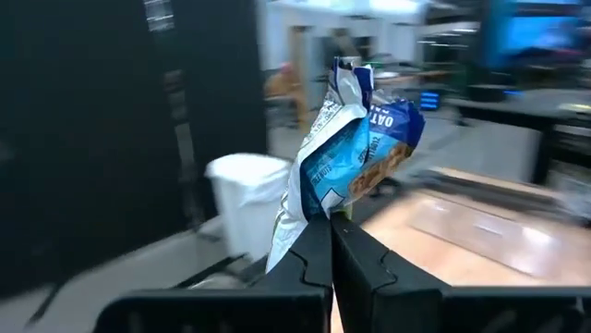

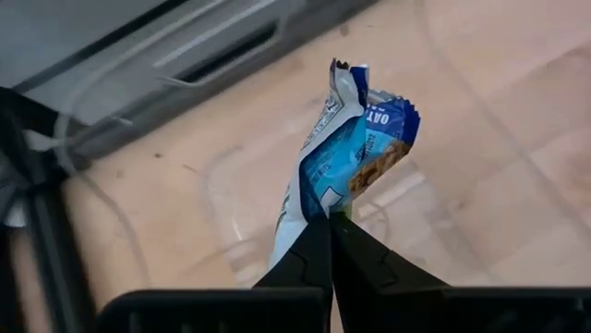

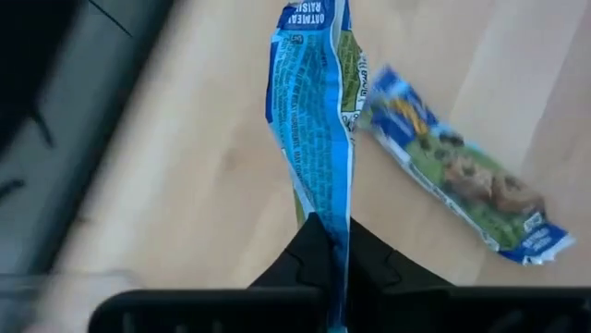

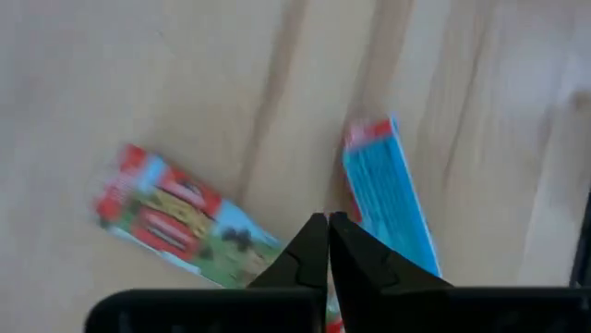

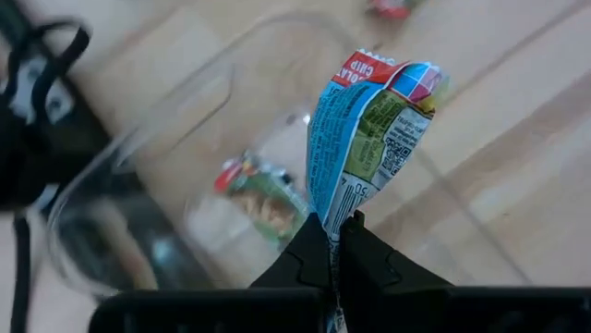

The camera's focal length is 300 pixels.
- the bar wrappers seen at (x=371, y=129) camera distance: 0.3 ft.
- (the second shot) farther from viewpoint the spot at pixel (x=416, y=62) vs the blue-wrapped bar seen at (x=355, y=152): The spot at pixel (x=416, y=62).
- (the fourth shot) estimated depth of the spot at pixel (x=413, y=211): 0.5 ft.
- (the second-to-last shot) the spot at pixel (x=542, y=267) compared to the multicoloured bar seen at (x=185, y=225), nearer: The multicoloured bar seen at (x=185, y=225).
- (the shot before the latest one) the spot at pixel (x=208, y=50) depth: 0.5 ft.
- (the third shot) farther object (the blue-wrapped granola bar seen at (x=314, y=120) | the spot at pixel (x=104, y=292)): The spot at pixel (x=104, y=292).
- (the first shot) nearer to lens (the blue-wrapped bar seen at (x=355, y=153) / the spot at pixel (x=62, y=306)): The blue-wrapped bar seen at (x=355, y=153).
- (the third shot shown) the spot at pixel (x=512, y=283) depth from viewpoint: 0.5 ft.
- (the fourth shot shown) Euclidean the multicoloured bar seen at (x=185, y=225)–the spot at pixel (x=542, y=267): 0.8 ft.
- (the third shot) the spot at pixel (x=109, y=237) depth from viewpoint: 0.9 ft.
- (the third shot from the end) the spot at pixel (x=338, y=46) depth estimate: 0.3 ft.
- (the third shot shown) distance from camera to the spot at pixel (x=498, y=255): 0.6 ft.
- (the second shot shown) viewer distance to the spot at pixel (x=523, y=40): 0.7 ft.
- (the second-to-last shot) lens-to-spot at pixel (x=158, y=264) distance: 0.5 ft.
